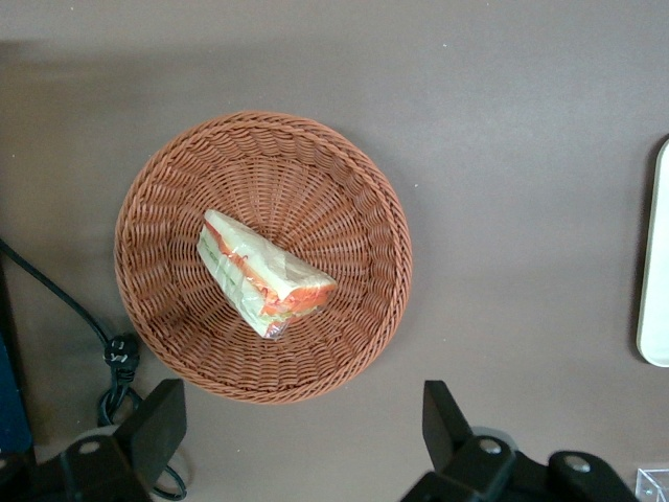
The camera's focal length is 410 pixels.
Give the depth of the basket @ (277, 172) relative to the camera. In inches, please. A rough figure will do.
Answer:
Roughly 17in.
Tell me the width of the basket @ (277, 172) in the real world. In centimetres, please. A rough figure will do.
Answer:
Best guess: 29cm.
